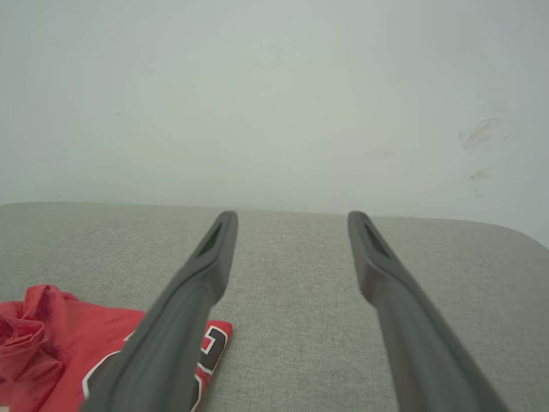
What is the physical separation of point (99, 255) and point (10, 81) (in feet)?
2.296

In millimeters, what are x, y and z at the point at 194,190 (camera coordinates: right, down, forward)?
(-212, -41, 751)

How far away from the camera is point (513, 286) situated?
0.305 m

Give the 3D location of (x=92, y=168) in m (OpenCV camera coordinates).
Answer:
(-0.505, -0.104, 0.792)

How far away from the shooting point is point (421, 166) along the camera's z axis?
0.617 metres

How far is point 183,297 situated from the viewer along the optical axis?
0.240 feet

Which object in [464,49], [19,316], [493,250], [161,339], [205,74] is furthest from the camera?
[205,74]

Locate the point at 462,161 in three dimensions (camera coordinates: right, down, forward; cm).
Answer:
(41.7, -10.0, 59.4)

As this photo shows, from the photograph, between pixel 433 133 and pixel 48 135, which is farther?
pixel 48 135

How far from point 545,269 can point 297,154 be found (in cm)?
48.6

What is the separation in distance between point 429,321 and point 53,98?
95.3 centimetres

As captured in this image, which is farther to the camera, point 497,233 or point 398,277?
point 497,233

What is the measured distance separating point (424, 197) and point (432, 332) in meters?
0.664

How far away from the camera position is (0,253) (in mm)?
408

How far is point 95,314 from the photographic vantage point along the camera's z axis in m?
0.269

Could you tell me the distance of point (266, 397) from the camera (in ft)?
0.692

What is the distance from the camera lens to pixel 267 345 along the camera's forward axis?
0.817ft

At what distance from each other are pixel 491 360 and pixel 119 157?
2.770 ft

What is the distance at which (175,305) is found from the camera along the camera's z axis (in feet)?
0.231

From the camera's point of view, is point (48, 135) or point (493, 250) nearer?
point (493, 250)

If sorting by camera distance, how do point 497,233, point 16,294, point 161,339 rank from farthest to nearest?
point 497,233 → point 16,294 → point 161,339

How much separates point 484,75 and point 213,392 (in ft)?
2.268

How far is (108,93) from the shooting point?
0.694 metres
